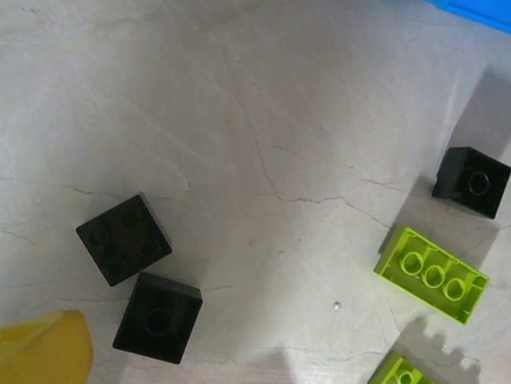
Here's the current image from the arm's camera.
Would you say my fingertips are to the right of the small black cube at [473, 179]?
No

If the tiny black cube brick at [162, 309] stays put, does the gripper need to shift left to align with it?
Yes

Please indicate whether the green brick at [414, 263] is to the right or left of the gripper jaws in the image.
right

